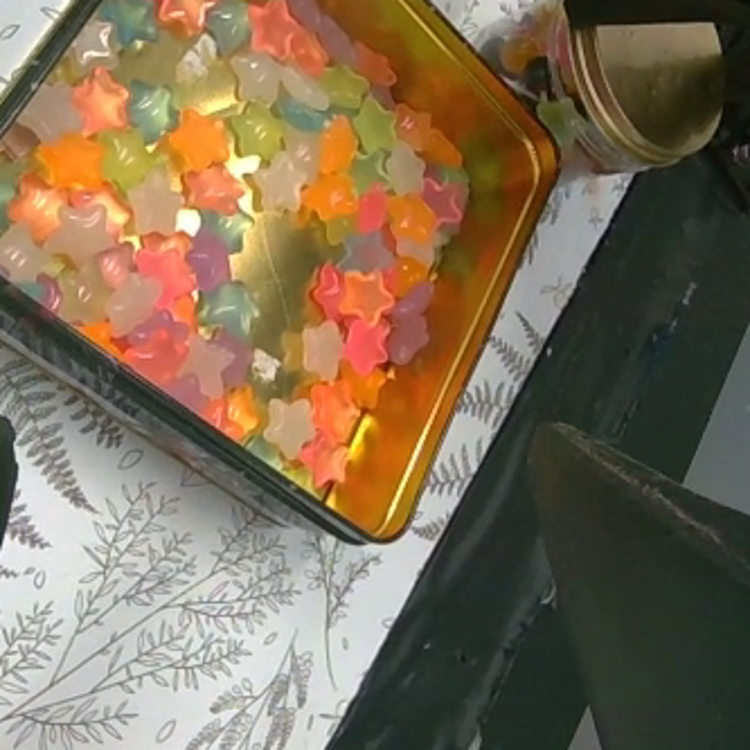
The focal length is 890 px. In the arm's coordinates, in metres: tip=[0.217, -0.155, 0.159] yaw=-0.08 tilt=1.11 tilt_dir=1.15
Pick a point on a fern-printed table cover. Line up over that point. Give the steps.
Fern-printed table cover: pixel (174, 654)
Spot straight below the gripper: (13, 441)
Gap right in the picture ≈ 0.057 m
Gap up in the picture ≈ -0.070 m
Picture right, in the arm's axes = (cos(yaw), sin(yaw)) = (cos(-0.08), sin(-0.08)) = (0.997, -0.080)
Picture up, in the arm's axes = (-sin(yaw), cos(yaw)) = (0.080, 0.997)
Move = gap right · picture right + gap up · picture up = 0.057 · (0.997, -0.080) + (-0.070) · (0.080, 0.997) = (0.051, -0.074) m
New position = tip + move = (0.217, -0.155) + (0.051, -0.074) = (0.268, -0.229) m
Distance to move = √(0.051² + (-0.074)²) = 0.090 m
Lined up to begin with (within 0.02 m)? 0.090 ≥ 0.02, so no
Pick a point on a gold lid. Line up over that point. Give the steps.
Gold lid: pixel (649, 79)
Spot straight below the gripper: (13, 441)
Gap right in the picture ≈ 0.214 m
Gap up in the picture ≈ 0.139 m
Picture right, in the arm's axes = (cos(yaw), sin(yaw)) = (cos(-0.08), sin(-0.08)) = (0.997, -0.080)
Picture up, in the arm's axes = (-sin(yaw), cos(yaw)) = (0.080, 0.997)
Move = gap right · picture right + gap up · picture up = 0.214 · (0.997, -0.080) + 0.139 · (0.080, 0.997) = (0.224, 0.121) m
New position = tip + move = (0.217, -0.155) + (0.224, 0.121) = (0.441, -0.034) m
Distance to move = √(0.224² + 0.121²) = 0.255 m
Lined up to begin with (within 0.02 m)? 0.255 ≥ 0.02, so no
